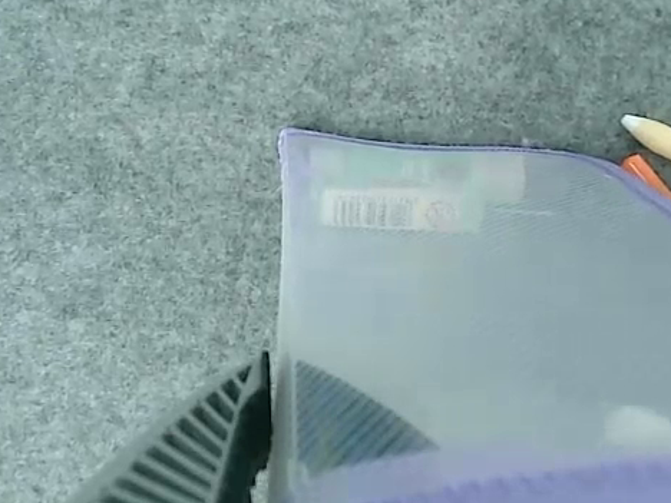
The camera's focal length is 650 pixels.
farther from camera (the surface at column 88, row 231 vs the pouch at column 498, row 313) = the surface at column 88, row 231
camera-nearest of the surface at column 528, row 298 and the surface at column 582, row 108 = the surface at column 528, row 298
depth of the surface at column 340, row 166 = 25.2 centimetres
camera-to-surface at column 168, row 221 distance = 26.8 centimetres
the surface at column 36, row 416 distance to camera = 26.4 centimetres
the pouch at column 498, row 313 ↔ the surface at column 340, row 166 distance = 8.8 centimetres
the surface at column 258, row 328 distance to camera = 26.7 centimetres
